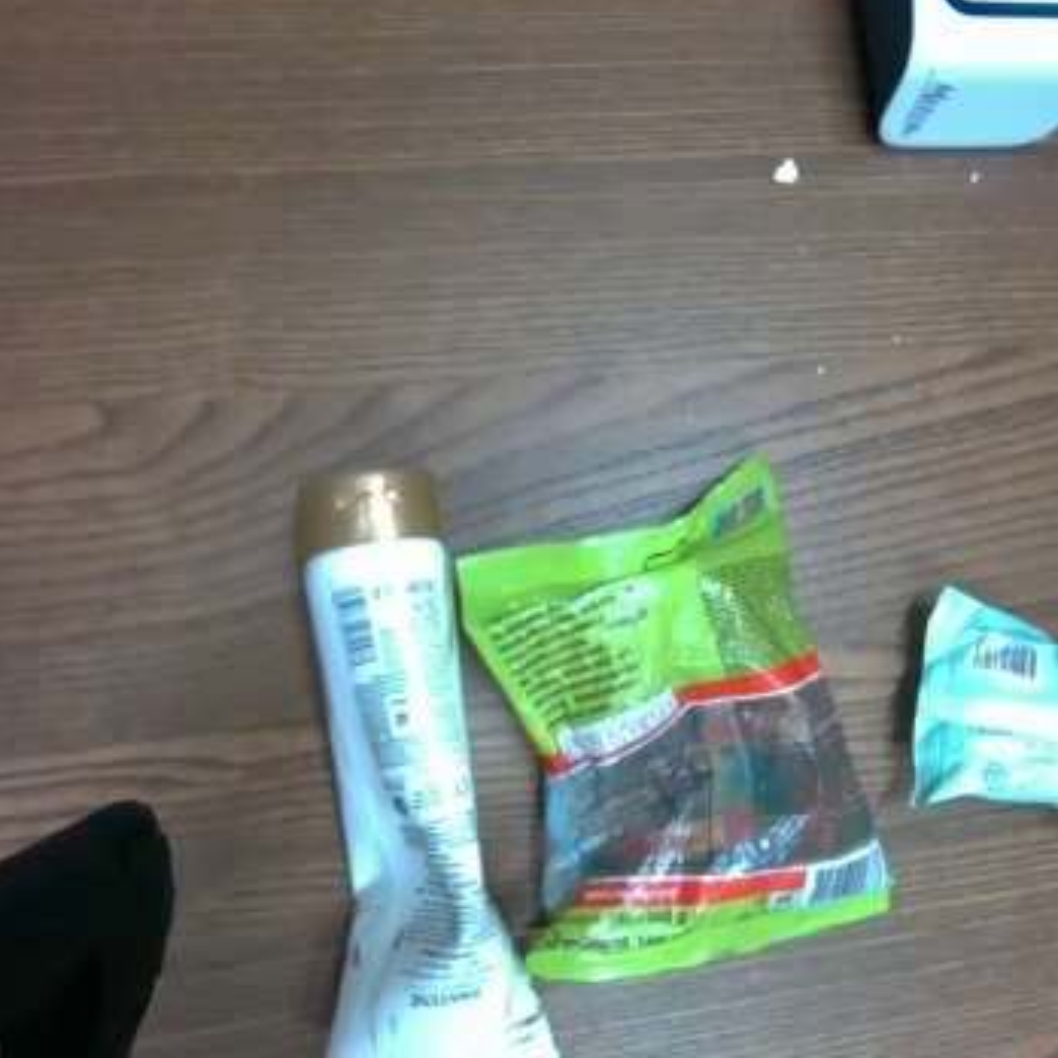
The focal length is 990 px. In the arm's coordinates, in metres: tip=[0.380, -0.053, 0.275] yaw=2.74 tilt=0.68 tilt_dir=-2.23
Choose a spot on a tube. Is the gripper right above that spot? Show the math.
Tube: at (439, 995)
Where the gripper would land: (518, 746)
Offset right in the image ≈ -0.024 m
Offset up in the image ≈ -0.074 m
Image right, in the arm's axes = (cos(yaw), sin(yaw)) = (cos(2.74), sin(2.74)) = (-0.920, 0.391)
Image up, in the arm's axes = (-sin(yaw), cos(yaw)) = (-0.391, -0.920)
Move = offset right · image right + offset up · image up = -0.024 · (-0.920, 0.391) + (-0.074) · (-0.391, -0.920) = (0.051, 0.059) m
Goal = tip + move = (0.380, -0.053) + (0.051, 0.059) = (0.431, 0.006) m
Length of the move = √(0.051² + 0.059²) = 0.078 m
Lined up (within 0.02 m)? 0.078 ≥ 0.02, so no
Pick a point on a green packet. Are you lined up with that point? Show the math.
Green packet: at (715, 858)
Where the gripper would land: (518, 746)
Offset right in the image ≈ 0.067 m
Offset up in the image ≈ -0.037 m
Image right, in the arm's axes = (cos(yaw), sin(yaw)) = (cos(2.74), sin(2.74)) = (-0.920, 0.391)
Image up, in the arm's axes = (-sin(yaw), cos(yaw)) = (-0.391, -0.920)
Move = offset right · image right + offset up · image up = 0.067 · (-0.920, 0.391) + (-0.037) · (-0.391, -0.920) = (-0.047, 0.060) m
Goal = tip + move = (0.380, -0.053) + (-0.047, 0.060) = (0.333, 0.007) m
Length of the move = √((-0.047)² + 0.060²) = 0.076 m
Lined up (within 0.02 m)? 0.076 ≥ 0.02, so no
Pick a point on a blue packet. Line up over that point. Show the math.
Blue packet: at (1053, 722)
Where the gripper would land: (518, 746)
Offset right in the image ≈ 0.194 m
Offset up in the image ≈ 0.011 m
Image right, in the arm's axes = (cos(yaw), sin(yaw)) = (cos(2.74), sin(2.74)) = (-0.920, 0.391)
Image up, in the arm's axes = (-sin(yaw), cos(yaw)) = (-0.391, -0.920)
Move = offset right · image right + offset up · image up = 0.194 · (-0.920, 0.391) + 0.011 · (-0.391, -0.920) = (-0.183, 0.066) m
Goal = tip + move = (0.380, -0.053) + (-0.183, 0.066) = (0.197, 0.013) m
Length of the move = √((-0.183)² + 0.066²) = 0.195 m
Lined up before the move (within 0.02 m)? 0.195 ≥ 0.02, so no
